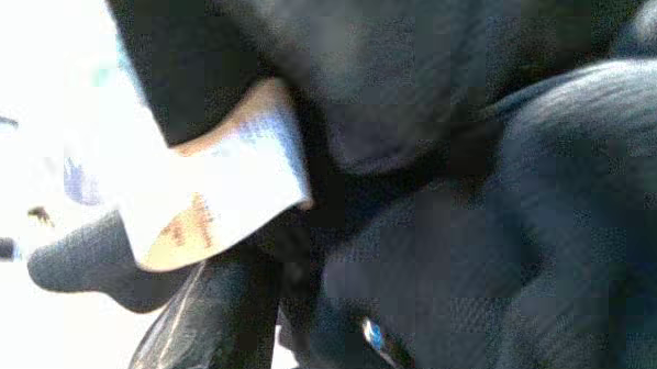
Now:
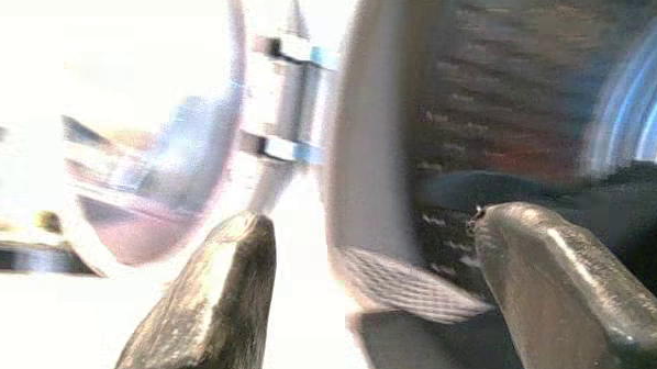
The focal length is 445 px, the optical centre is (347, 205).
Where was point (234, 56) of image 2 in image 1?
out of view
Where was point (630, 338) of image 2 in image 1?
moved
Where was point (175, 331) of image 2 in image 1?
on the gripper
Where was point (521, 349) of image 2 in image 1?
on the gripper
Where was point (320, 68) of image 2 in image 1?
out of view
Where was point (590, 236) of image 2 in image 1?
on the gripper
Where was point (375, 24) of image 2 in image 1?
out of view
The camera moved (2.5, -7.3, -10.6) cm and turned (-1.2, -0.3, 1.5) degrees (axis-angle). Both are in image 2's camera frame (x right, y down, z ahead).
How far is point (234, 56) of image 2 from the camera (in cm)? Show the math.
Match in image 1: out of view, so can't triangulate
Depth by eye ≈ 36.5 cm
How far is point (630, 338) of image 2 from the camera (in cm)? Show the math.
Match in image 1: it moved, so can't triangulate
Depth by eye ≈ 5.8 cm
